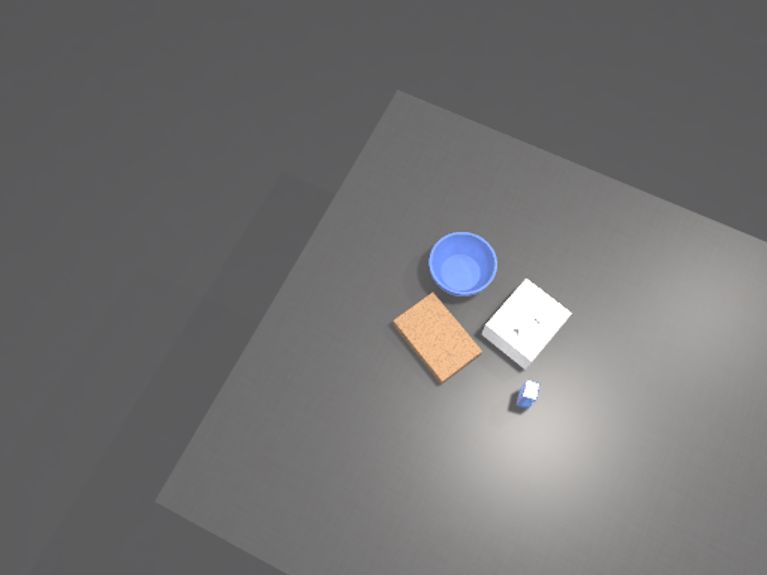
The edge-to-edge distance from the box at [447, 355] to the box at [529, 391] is 0.07 metres.
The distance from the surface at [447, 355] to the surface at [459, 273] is 0.14 metres.
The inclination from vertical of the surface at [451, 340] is 90°.
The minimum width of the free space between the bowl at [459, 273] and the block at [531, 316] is 0.04 metres.
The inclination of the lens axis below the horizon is 68°.
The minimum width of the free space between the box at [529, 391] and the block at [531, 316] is 0.03 metres.
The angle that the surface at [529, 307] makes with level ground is 0°.
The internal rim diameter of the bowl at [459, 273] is 0.09 metres.
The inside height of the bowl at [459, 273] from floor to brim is 0.04 metres.
